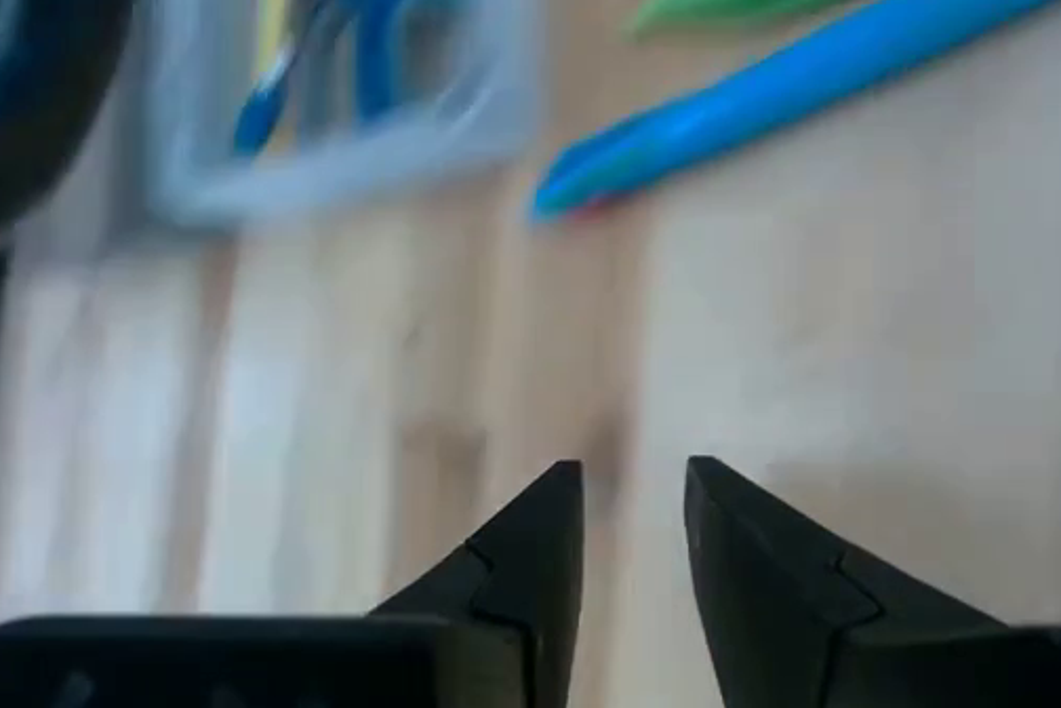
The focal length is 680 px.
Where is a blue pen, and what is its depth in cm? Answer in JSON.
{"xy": [910, 28], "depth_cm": 13.1}
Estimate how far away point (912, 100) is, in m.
0.139
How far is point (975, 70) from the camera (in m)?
0.134
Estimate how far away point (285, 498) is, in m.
0.234
